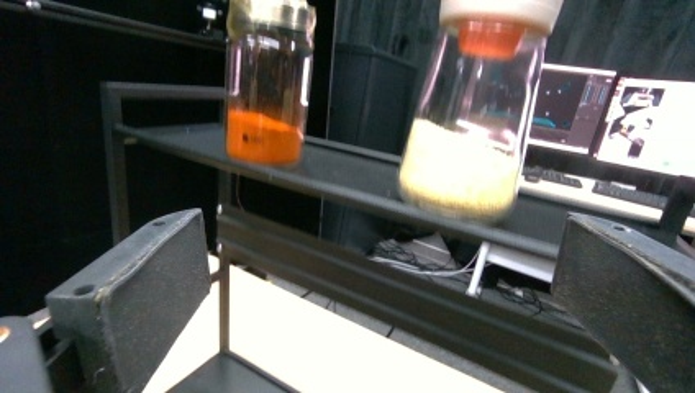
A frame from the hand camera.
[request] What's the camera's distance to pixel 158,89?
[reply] Roughly 0.287 meters from the viewpoint.
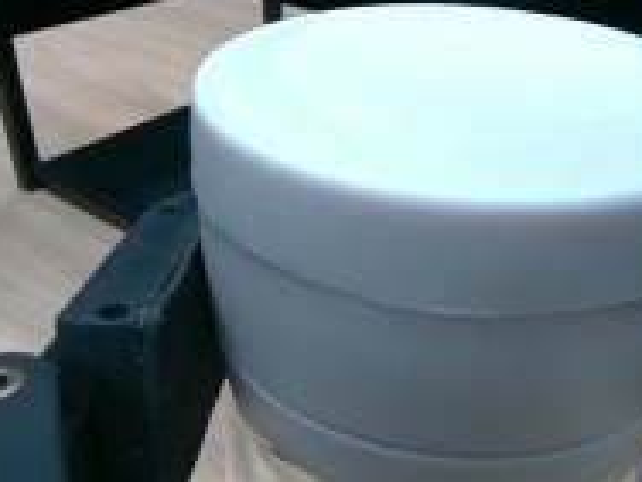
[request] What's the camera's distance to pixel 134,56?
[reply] Roughly 0.533 meters from the viewpoint.
